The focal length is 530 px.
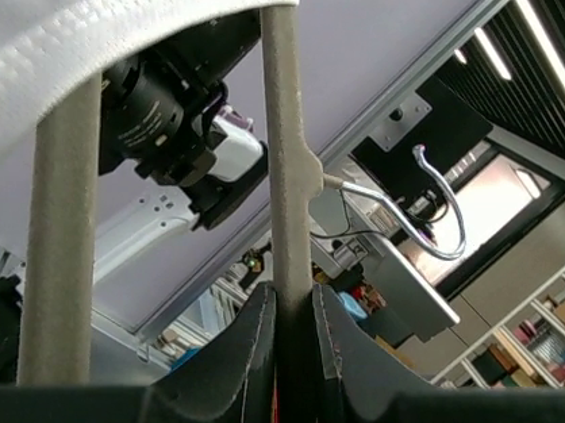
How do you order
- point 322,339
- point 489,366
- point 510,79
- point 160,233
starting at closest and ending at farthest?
point 322,339
point 160,233
point 489,366
point 510,79

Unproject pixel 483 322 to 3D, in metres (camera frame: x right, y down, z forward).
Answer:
(1.686, 0.931, 4.319)

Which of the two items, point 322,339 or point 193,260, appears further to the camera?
point 193,260

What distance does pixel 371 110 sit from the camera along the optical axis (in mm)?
831

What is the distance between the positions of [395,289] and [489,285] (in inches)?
151.54

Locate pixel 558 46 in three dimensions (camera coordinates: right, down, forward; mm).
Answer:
(1924, -1147, 3601)

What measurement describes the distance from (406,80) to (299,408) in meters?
0.77

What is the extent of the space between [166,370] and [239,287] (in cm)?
54.7

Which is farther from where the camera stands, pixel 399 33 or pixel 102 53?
pixel 399 33

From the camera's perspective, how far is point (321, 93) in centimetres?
81.3

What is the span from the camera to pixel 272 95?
0.14 metres

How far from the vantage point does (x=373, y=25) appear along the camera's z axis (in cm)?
78.2

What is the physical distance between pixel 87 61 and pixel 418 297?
926mm

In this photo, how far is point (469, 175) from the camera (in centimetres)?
521.5

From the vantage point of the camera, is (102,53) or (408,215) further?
(408,215)

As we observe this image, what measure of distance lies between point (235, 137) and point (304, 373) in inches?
15.41

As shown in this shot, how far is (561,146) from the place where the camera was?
4.68m

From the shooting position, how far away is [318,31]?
0.77 m

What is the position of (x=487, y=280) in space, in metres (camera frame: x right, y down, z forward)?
(1.802, 0.607, 4.537)

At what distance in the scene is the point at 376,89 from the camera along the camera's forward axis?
83.2cm

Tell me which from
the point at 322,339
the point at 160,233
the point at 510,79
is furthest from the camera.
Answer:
the point at 510,79

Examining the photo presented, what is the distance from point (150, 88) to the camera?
29.4 cm

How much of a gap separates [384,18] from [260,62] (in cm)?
19.6
